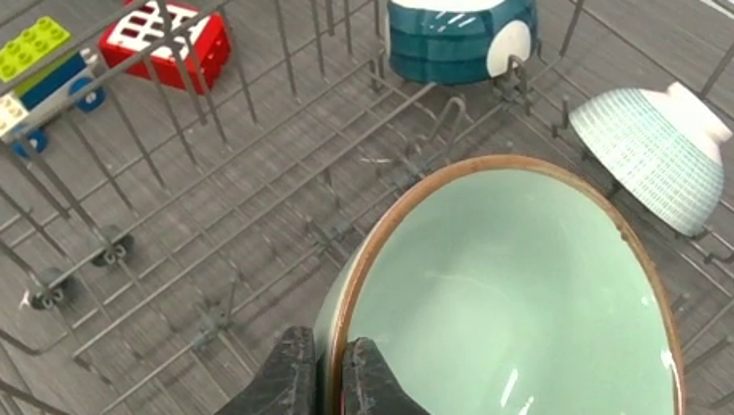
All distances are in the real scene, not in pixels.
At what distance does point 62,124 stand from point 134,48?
91mm

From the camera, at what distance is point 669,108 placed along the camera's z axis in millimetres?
431

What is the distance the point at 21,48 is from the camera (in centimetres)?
54.7

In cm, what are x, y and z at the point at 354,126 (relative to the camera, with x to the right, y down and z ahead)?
(-1.1, -6.7, 58.5)

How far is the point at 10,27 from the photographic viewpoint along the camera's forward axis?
2.125ft

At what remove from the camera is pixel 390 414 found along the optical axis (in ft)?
0.306

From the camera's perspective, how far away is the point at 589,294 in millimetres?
203

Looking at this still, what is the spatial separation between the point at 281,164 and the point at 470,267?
1.275ft

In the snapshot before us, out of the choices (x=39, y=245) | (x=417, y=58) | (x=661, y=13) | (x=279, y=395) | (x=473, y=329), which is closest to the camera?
(x=279, y=395)

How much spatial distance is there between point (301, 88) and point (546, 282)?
17.20 inches

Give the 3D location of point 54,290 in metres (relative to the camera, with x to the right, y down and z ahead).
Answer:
(-0.235, 0.062, 0.506)

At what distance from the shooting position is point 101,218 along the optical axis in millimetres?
547

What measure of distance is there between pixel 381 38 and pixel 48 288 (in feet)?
1.151

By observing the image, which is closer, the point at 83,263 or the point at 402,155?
the point at 83,263

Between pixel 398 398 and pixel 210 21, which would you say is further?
pixel 210 21

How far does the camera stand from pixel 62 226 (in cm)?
54.3

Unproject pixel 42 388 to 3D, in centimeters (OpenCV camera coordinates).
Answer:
(-23.4, 13.1, 47.8)

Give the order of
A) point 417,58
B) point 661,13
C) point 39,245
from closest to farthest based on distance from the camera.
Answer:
point 417,58 < point 39,245 < point 661,13

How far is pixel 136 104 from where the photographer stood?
602 mm

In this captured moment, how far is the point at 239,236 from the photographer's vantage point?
53.6 centimetres

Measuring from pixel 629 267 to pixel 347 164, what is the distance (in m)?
0.384

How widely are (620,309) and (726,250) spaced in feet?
1.232

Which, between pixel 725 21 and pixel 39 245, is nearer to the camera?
pixel 39 245
